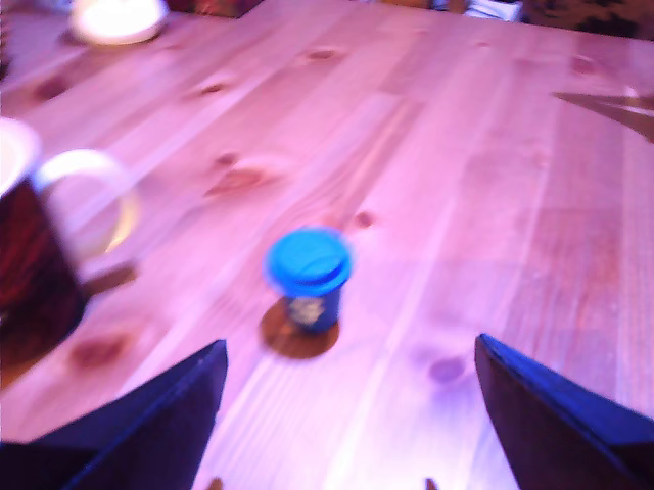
- What distance is there between the surface at (329, 46) and the surface at (27, 148) in meters? Number only.
= 0.328
- What distance is there between the surface at (572, 447) and the surface at (83, 178) in meters? Number only.
= 0.303
- What distance is there between the surface at (241, 138) and the surface at (464, 101) in meters? Number only.
= 0.175
- From where the camera stands, is the surface at (565, 449) or the surface at (83, 178) closer?
= surface at (565, 449)
- Depth of the surface at (572, 447) from the viewer in meters? Number only.
= 0.086
